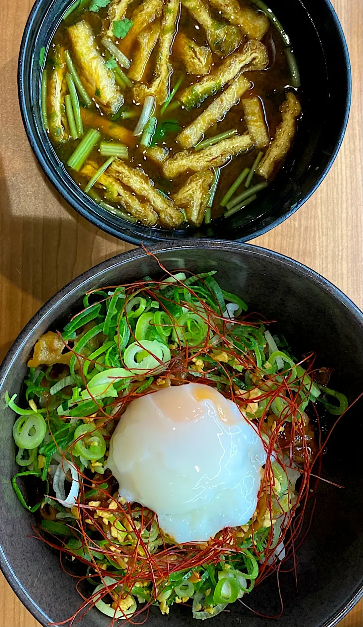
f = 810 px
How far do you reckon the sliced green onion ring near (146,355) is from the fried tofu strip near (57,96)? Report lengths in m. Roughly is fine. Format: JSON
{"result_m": 0.11}
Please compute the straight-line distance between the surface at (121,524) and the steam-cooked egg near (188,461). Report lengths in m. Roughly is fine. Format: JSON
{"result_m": 0.03}
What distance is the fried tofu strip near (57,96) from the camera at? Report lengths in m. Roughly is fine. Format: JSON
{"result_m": 0.31}
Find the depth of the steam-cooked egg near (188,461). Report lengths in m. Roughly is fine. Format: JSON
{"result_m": 0.29}
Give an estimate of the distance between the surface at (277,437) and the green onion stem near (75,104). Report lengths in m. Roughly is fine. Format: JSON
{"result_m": 0.15}
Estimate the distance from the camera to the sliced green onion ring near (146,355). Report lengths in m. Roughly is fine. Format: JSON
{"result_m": 0.30}
